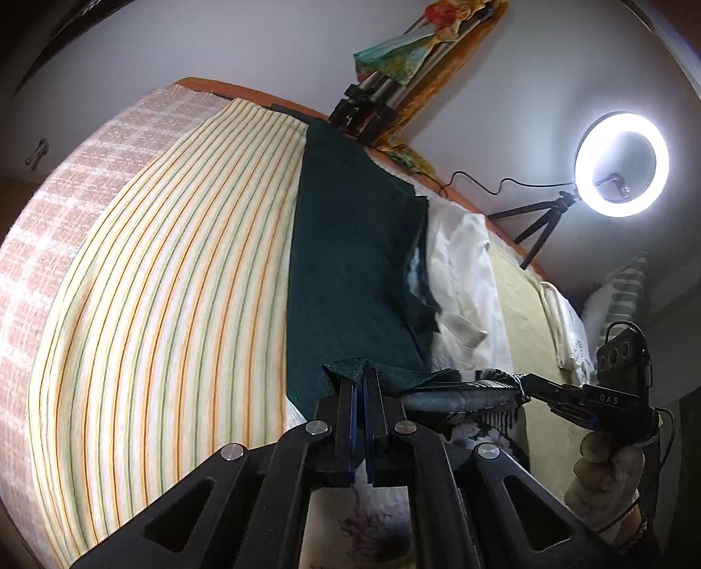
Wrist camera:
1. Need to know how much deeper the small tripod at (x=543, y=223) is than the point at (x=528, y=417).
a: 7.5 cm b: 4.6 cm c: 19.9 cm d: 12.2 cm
c
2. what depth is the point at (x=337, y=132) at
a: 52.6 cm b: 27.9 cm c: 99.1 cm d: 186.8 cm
b
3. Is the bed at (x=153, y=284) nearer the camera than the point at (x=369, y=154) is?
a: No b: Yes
b
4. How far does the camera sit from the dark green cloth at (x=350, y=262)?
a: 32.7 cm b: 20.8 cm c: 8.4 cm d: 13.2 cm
b
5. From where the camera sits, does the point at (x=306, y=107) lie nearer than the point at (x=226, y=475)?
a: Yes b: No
b
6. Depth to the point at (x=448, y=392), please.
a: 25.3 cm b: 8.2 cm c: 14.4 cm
c
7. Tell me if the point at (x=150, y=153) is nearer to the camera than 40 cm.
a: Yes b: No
a
